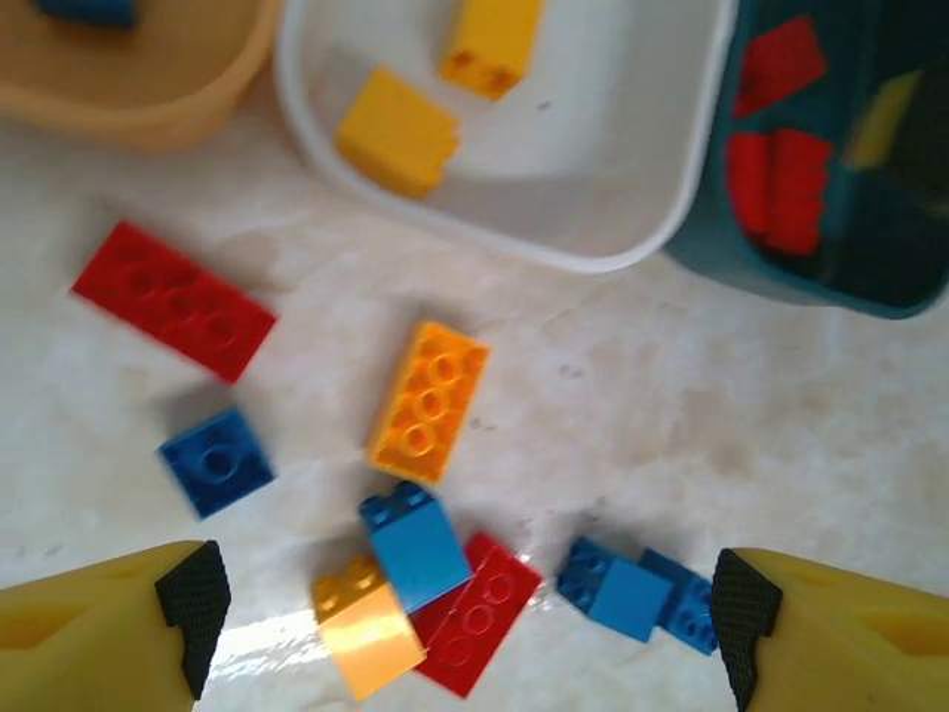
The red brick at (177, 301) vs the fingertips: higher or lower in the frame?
higher

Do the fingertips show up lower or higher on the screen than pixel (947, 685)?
higher

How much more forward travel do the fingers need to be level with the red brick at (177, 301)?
5.2 in

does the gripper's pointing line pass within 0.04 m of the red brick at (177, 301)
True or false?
false

